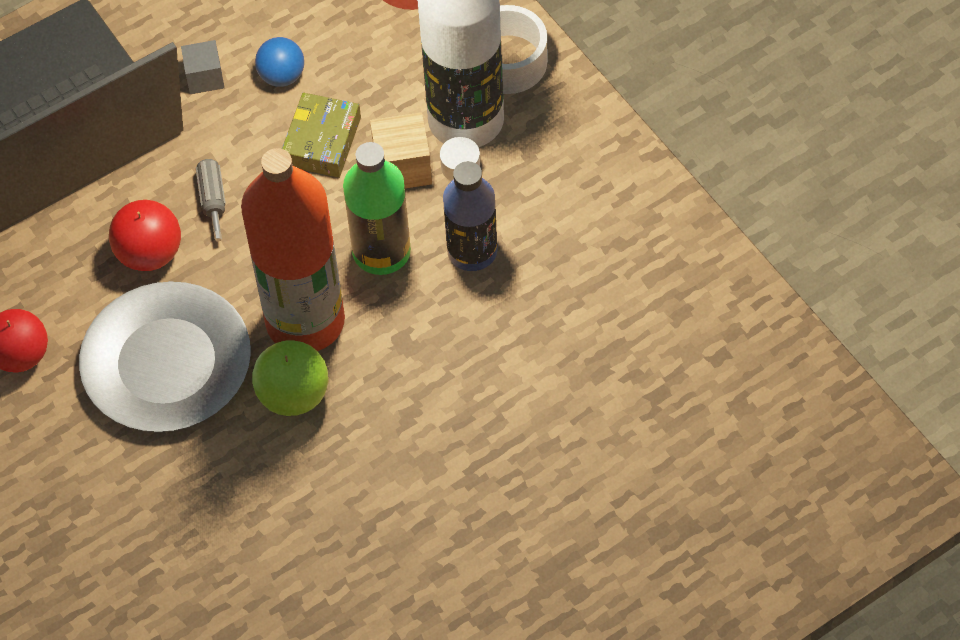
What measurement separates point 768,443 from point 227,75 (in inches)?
30.59

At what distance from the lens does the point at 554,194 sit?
278.4 cm

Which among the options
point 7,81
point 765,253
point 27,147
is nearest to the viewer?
point 27,147

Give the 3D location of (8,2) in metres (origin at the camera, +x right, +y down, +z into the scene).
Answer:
(-0.741, -0.499, 3.877)

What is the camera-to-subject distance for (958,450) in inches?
135.16

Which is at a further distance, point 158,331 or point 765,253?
point 765,253

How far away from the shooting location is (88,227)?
9.124 feet

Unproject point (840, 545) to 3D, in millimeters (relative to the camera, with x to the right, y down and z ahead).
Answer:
(373, 234, 2556)

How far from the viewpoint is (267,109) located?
285.5 cm

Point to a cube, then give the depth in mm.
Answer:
(202, 67), 2838 mm

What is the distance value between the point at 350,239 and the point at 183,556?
403 millimetres

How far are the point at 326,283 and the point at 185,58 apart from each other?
0.40 metres

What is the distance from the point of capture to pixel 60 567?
2.57 metres

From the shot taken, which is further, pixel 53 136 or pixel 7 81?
pixel 7 81

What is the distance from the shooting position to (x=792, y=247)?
360.7cm

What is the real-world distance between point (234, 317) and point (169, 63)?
11.19 inches

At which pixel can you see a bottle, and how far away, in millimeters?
[470, 218], 2643 millimeters

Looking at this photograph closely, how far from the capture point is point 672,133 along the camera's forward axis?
3.71 m

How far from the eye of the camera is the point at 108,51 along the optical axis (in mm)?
2889
